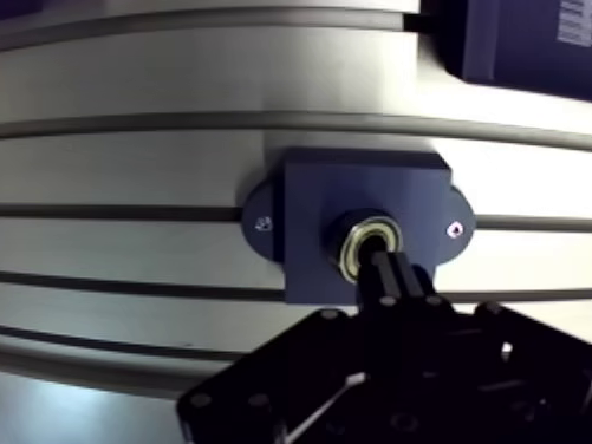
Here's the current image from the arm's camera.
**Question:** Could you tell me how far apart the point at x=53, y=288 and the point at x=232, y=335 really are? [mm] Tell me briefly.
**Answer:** Roughly 122 millimeters in a straight line.

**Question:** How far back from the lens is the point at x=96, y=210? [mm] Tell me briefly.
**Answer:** About 241 millimeters from the camera.

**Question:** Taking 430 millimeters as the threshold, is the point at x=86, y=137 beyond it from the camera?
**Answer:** no

